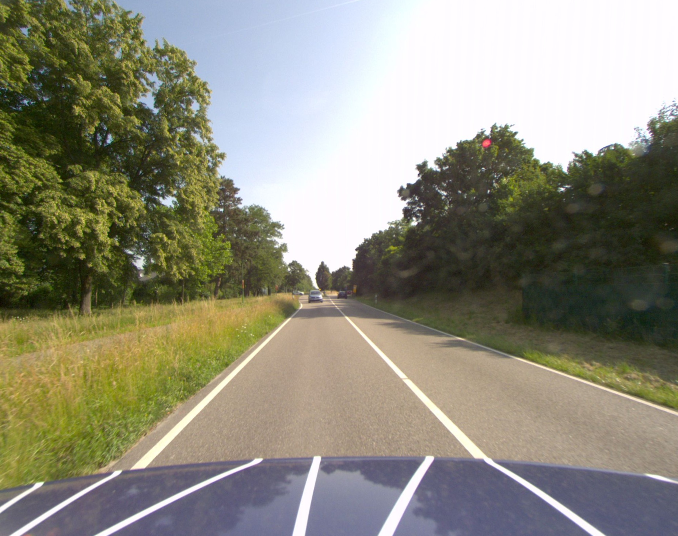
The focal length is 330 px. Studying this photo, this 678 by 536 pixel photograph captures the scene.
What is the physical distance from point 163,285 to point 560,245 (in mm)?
38398

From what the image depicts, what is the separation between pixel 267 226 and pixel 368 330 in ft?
180

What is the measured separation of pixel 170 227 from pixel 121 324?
317 inches

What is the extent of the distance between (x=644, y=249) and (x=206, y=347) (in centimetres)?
1652

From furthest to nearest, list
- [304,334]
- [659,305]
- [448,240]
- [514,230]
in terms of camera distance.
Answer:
[448,240] → [514,230] → [304,334] → [659,305]

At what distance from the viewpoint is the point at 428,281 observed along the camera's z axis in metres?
34.0

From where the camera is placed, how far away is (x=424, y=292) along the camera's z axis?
34.2m

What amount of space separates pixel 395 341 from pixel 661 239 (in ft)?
36.7

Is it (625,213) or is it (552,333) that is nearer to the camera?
(552,333)

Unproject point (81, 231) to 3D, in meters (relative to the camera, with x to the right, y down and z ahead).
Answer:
(-11.71, -1.65, 14.47)

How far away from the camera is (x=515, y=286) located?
18.2 metres

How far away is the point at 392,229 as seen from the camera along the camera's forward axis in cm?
5251

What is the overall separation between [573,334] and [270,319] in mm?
11266

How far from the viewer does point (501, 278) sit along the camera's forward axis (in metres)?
19.8

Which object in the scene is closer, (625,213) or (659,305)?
(659,305)

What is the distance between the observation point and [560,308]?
10.9 metres

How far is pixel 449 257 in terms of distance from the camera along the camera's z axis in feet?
79.3

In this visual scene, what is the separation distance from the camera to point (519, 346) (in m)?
9.86

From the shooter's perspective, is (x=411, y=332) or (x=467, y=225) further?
(x=467, y=225)

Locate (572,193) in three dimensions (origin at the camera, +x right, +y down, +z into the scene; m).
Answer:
(9.88, -3.11, 15.13)

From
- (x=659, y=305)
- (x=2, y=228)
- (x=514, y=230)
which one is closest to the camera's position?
(x=659, y=305)

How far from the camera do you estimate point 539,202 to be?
16.3m

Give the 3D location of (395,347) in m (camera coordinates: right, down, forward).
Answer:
(1.53, 2.23, 9.18)
